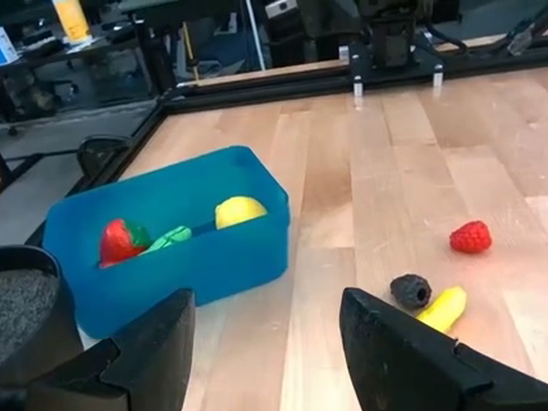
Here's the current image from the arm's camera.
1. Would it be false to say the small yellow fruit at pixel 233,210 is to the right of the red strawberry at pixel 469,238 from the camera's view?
yes
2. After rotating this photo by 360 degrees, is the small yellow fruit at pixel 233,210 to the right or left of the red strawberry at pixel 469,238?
left
